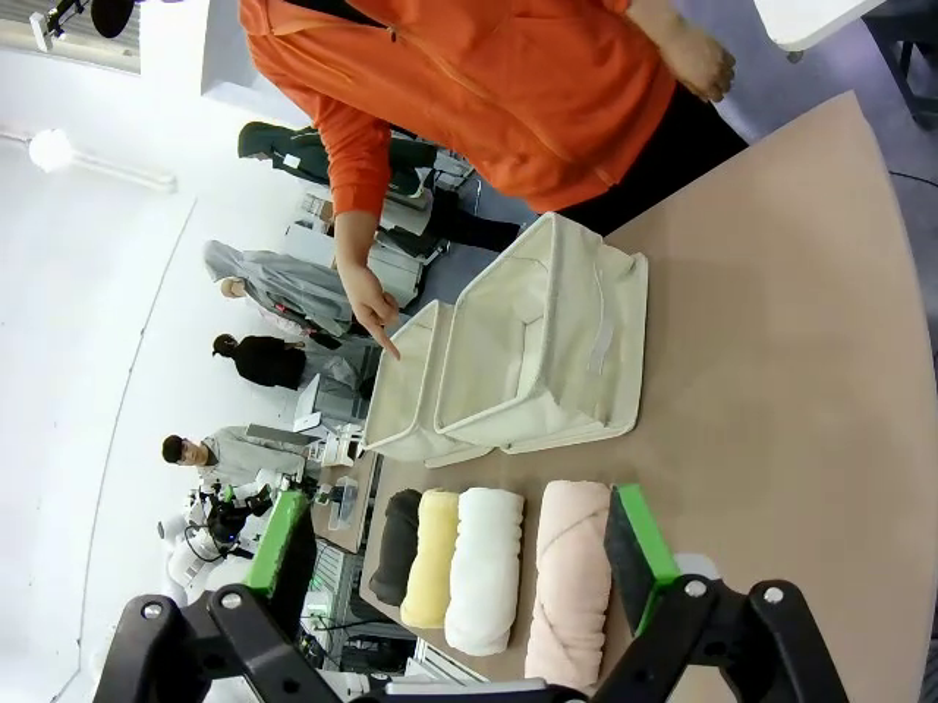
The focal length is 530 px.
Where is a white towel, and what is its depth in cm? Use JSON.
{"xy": [484, 577], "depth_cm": 60.5}
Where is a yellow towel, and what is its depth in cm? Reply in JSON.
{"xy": [425, 604], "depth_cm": 72.3}
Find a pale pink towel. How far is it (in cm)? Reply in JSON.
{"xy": [575, 577], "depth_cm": 47.4}
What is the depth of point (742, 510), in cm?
38.7
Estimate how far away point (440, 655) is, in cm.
102.1
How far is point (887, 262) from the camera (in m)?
0.315
